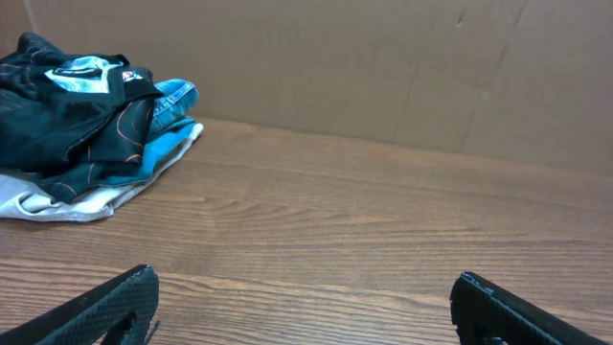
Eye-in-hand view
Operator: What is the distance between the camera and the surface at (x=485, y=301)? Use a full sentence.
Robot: In camera coordinates, the surface at (x=485, y=301) has a depth of 7.9 centimetres.
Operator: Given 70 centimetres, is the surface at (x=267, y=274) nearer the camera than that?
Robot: yes
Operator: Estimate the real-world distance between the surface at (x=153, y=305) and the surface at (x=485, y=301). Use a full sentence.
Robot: The Euclidean distance from the surface at (x=153, y=305) to the surface at (x=485, y=301) measures 9.4 centimetres.
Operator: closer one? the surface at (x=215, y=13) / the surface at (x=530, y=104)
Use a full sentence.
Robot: Between the surface at (x=215, y=13) and the surface at (x=530, y=104), the one that comes first in depth is the surface at (x=215, y=13).
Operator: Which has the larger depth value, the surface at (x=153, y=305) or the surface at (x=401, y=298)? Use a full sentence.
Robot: Comparing how far the surface at (x=153, y=305) and the surface at (x=401, y=298) are from the camera, the farther is the surface at (x=401, y=298).
